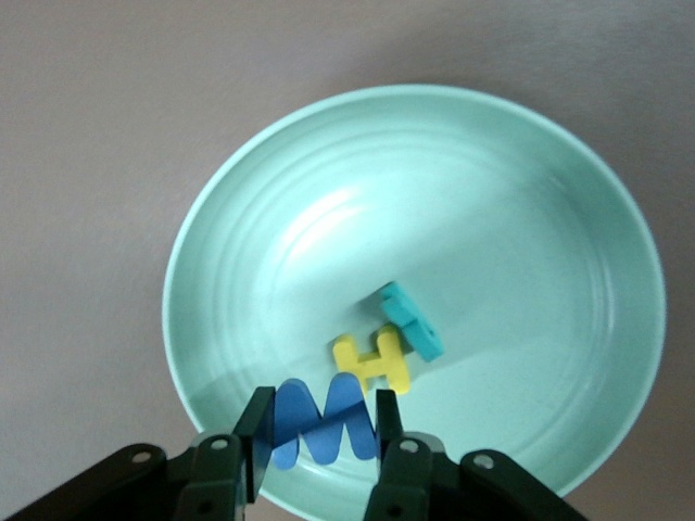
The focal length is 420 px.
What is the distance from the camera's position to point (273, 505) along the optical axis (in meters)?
0.23

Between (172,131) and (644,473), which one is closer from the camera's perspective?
(172,131)

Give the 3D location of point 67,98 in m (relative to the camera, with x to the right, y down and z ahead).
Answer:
(-0.123, -0.073, 0.182)

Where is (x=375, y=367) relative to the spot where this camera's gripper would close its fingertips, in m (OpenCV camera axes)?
(0.021, -0.016, 0.028)

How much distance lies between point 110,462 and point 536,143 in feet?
0.54

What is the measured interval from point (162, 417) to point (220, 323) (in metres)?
0.07

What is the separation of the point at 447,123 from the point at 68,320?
20.4 cm

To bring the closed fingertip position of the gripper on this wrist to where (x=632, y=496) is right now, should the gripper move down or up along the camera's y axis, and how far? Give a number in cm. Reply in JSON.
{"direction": "down", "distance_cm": 5.6}

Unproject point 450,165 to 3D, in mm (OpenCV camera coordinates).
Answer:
(39, -39, 166)

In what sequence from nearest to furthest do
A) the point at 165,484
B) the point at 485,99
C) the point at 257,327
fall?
the point at 165,484, the point at 485,99, the point at 257,327

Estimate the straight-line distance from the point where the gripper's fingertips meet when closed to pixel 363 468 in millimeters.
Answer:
62

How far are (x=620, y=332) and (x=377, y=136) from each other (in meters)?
0.13

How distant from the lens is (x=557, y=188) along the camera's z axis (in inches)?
6.29

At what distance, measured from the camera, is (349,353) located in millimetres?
191

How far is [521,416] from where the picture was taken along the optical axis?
19.4cm

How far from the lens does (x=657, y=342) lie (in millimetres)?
161

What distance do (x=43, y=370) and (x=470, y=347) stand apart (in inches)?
8.64

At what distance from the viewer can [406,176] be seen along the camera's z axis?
171 mm

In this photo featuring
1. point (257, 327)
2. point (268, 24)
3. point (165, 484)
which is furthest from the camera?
point (257, 327)

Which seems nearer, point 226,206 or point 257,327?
point 226,206

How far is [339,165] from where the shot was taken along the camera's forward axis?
6.68 inches

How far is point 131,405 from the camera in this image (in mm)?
222

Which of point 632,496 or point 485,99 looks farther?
point 632,496

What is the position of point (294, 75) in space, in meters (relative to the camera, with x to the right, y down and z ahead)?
(-0.023, -0.078, 0.172)

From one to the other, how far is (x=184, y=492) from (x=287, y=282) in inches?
4.25

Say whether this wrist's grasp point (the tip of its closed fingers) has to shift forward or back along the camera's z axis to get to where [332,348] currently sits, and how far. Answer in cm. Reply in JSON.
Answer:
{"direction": "forward", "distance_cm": 3.3}

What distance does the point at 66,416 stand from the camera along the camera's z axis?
0.23m
